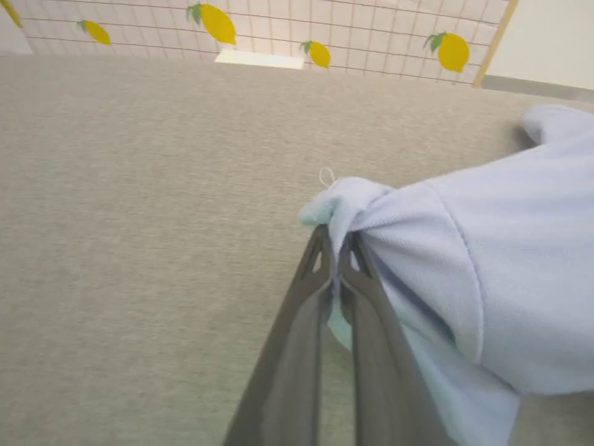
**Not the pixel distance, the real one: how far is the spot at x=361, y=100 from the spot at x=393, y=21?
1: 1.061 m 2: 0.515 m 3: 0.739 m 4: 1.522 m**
2

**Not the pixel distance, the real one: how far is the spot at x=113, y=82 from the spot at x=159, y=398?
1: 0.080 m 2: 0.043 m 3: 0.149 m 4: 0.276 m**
4

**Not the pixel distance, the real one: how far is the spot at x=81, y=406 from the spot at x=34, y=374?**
0.028 m

